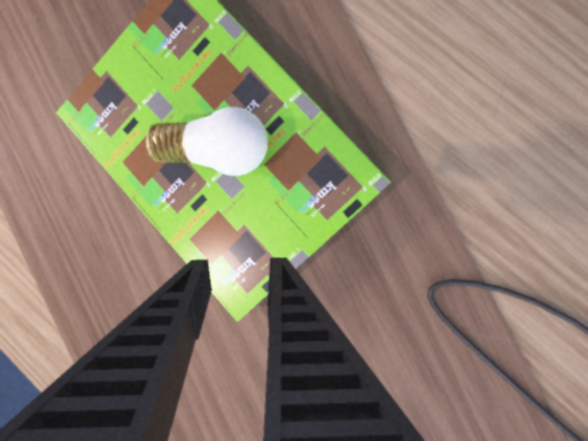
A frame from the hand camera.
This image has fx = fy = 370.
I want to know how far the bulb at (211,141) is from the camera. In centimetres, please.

Approximately 21.4 cm

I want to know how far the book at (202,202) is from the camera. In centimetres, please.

Approximately 26.0 cm

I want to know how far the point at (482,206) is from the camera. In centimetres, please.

Approximately 25.2 cm

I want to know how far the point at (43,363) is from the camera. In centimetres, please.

Approximately 32.6 cm

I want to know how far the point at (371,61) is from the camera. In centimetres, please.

Approximately 26.0 cm

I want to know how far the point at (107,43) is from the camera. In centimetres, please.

Approximately 29.5 cm

